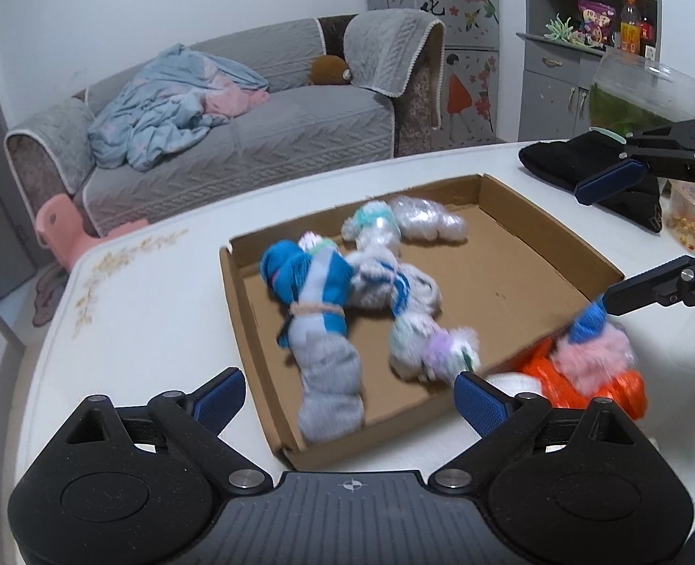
the spot at x=109, y=160 or the spot at x=622, y=116 in front: the spot at x=622, y=116
the spot at x=78, y=375 or the spot at x=345, y=69 in front: the spot at x=78, y=375
the spot at x=485, y=14 or the spot at x=120, y=128 in front: the spot at x=120, y=128
the spot at x=323, y=17 depth from viewpoint: 136.6 centimeters
measured distance the spot at x=323, y=17 to the spot at x=485, y=14: 78.2 centimeters
dist the spot at x=109, y=160 to the spot at x=120, y=128: 12.7 centimeters
d(the spot at x=78, y=375, the spot at x=345, y=69): 152.9 centimeters
